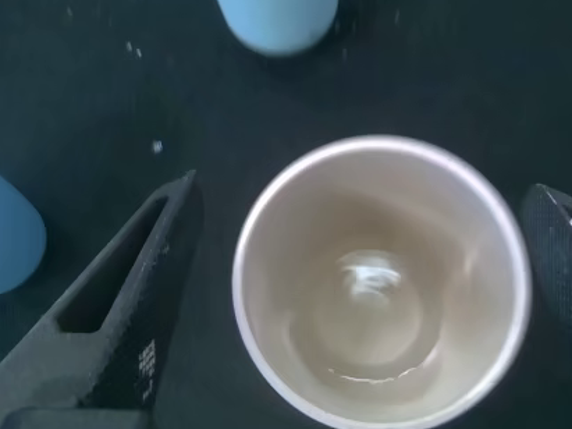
Query: Measure how far pixel (68, 343) and pixel (494, 149) are from each other.
1. 40 centimetres
2. 22 centimetres
Result: 2
Query: I want to know how far pixel (212, 198) is from pixel (59, 36).
1. 2 centimetres
2. 15 centimetres
3. 7 centimetres
4. 3 centimetres
Result: 2
Query: How far is pixel (212, 198) from where the picture was taken?
1. 24 centimetres
2. 13 centimetres
Result: 1
Query: Depth check: which is nearer the camera, pixel (494, 149) or pixel (41, 64)?
1. pixel (41, 64)
2. pixel (494, 149)
Result: 2
Query: Estimate the camera's range to pixel (68, 343).
1. 5 centimetres
2. 21 centimetres
3. 13 centimetres
4. 8 centimetres
Result: 4
Query: Along the viewing direction, how far away is pixel (429, 84)?
1. 52 centimetres
2. 110 centimetres
3. 230 centimetres
4. 25 centimetres
Result: 4
